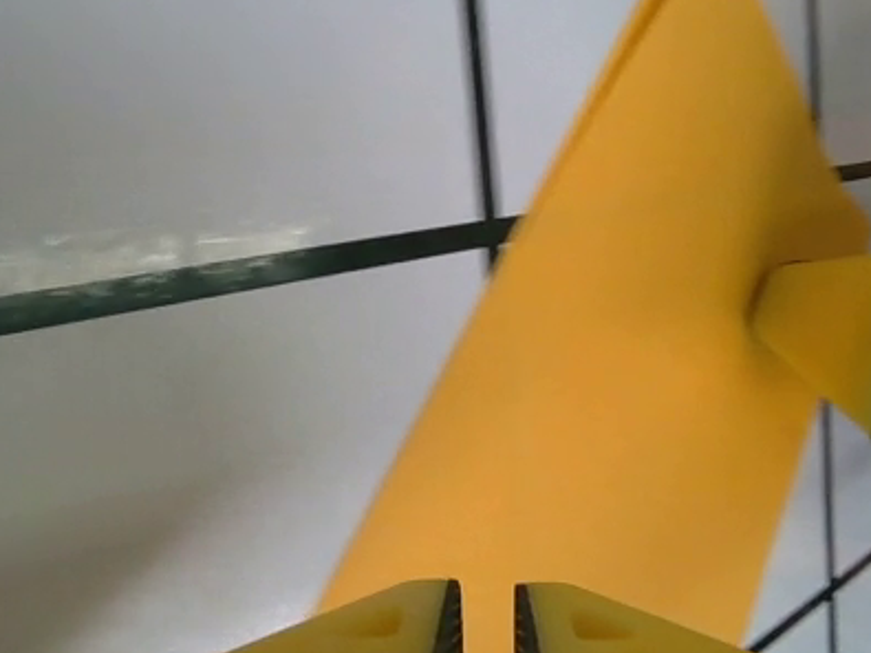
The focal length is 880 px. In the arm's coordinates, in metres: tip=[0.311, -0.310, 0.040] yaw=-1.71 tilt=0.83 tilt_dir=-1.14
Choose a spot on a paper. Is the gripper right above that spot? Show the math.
Paper: at (614, 409)
Where the gripper would land: (328, 548)
Gap right in the image ≈ 0.059 m
Gap up in the image ≈ 0.012 m
Image right, in the arm's axes = (cos(yaw), sin(yaw)) = (cos(-1.71), sin(-1.71)) = (-0.139, -0.990)
Image up, in the arm's axes = (-sin(yaw), cos(yaw)) = (0.990, -0.139)
Move = gap right × image right + gap up × image up = 0.059 × (-0.139, -0.990) + 0.012 × (0.990, -0.139) = (0.004, -0.060) m
New position = tip + move = (0.311, -0.310) + (0.004, -0.060) = (0.315, -0.370) m
Length of the move = √(0.004² + (-0.060)²) = 0.060 m
Lined up (within 0.02 m)? 0.060 ≥ 0.02, so no
